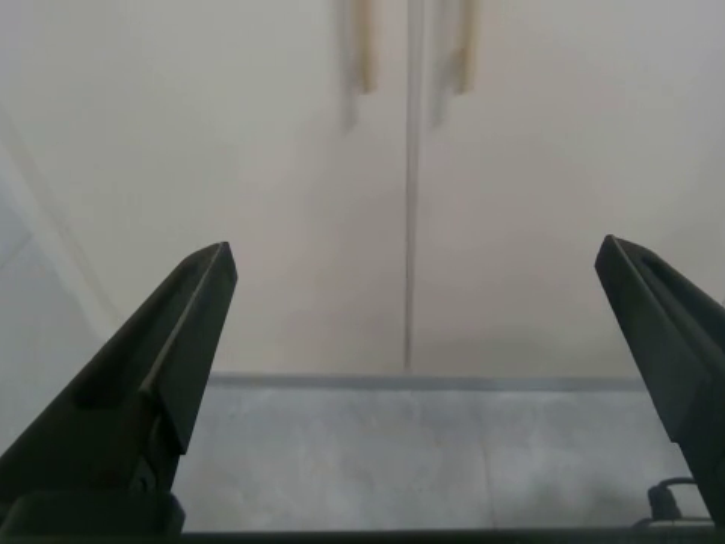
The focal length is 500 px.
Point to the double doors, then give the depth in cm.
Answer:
(414, 180), 48.6 cm

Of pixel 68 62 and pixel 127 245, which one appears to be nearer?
pixel 68 62

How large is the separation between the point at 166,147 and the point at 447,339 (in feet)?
1.341

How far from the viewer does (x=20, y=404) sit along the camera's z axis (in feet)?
1.863

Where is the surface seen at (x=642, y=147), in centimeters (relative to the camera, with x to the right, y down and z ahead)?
(26.2, -11.7, 44.9)

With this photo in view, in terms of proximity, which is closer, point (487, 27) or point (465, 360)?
point (487, 27)

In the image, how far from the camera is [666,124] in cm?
43.3

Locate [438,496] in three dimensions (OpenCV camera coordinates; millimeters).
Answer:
(110, 324, 700)

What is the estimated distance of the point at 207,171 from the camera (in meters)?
0.491

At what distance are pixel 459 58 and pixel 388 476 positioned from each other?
579 millimetres

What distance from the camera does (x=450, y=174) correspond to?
478 millimetres

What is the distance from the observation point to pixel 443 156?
1.527ft

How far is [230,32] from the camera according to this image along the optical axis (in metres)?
0.400

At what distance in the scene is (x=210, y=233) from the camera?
1.794 feet

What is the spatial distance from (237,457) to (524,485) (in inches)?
16.99

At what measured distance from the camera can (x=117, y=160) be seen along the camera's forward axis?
490 millimetres

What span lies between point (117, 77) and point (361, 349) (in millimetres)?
426

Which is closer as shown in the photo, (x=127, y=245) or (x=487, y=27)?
(x=487, y=27)
